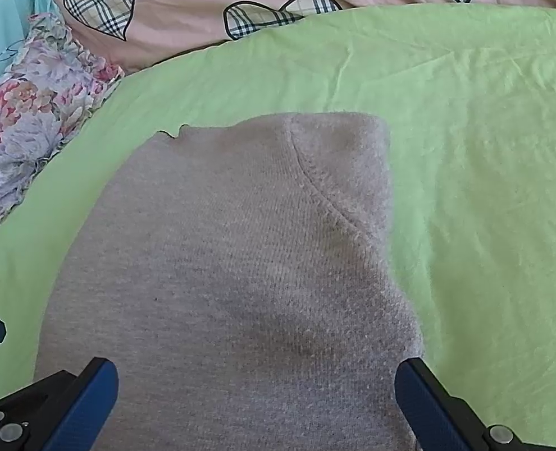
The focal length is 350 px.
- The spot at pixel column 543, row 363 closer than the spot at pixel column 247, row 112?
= Yes
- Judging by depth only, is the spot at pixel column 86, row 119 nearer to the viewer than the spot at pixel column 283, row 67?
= No
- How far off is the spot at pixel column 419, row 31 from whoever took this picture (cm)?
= 37.6
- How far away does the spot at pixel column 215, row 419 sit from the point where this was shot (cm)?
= 13.5
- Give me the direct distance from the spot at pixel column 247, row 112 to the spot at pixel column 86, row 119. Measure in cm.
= 40.8
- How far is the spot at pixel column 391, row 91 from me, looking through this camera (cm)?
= 32.7
